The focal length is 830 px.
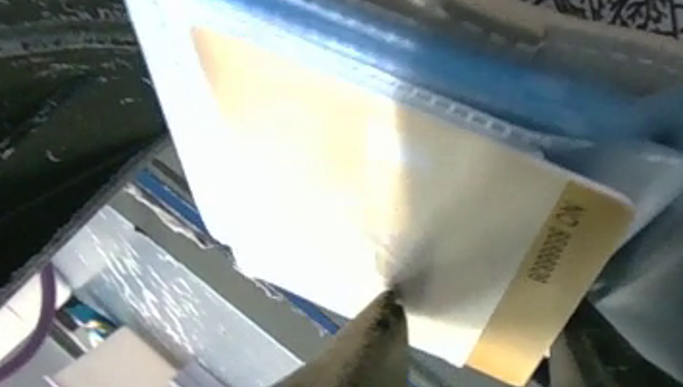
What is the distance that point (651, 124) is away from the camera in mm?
87

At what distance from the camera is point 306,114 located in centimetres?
10.6

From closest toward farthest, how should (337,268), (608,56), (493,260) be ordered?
(608,56) → (493,260) → (337,268)

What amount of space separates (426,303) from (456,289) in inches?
0.43

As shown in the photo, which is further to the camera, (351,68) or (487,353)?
(487,353)

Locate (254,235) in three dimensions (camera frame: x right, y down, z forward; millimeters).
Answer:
(-14, 7, 143)

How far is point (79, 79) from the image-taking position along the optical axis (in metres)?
0.129

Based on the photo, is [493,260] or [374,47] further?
[493,260]

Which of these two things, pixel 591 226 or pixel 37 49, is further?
pixel 37 49

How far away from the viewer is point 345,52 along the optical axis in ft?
0.304

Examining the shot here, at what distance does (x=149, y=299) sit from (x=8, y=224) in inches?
13.30

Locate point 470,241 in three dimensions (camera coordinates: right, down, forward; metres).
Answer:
(0.018, 0.007, 0.112)

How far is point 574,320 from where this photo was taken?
11.8 centimetres

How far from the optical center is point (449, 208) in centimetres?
10.8

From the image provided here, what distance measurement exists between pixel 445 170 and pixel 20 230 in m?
0.077

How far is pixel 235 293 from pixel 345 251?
0.607 feet

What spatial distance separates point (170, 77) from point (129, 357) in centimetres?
52.8

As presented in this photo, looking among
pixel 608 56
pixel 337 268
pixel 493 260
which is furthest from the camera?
pixel 337 268

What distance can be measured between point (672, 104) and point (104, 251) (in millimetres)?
406

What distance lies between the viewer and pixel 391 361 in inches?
4.51

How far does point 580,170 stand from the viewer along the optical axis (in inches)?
3.63

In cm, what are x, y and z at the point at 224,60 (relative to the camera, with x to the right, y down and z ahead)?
(-1.4, -1.6, 10.4)

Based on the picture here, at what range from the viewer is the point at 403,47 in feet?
0.297
